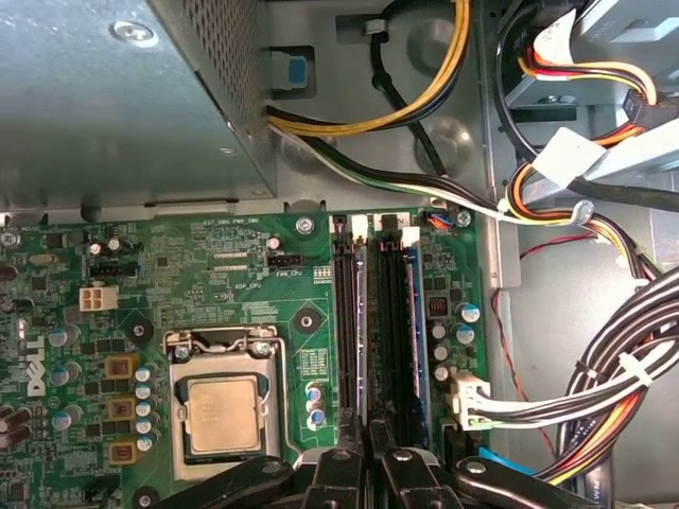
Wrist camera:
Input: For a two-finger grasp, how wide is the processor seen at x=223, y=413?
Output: About 3.2 centimeters.
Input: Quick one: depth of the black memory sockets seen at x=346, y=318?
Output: About 18.5 centimeters.
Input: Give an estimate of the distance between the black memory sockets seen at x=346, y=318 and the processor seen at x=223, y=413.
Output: About 6.7 centimeters.
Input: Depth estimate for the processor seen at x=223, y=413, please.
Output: About 18.1 centimeters.
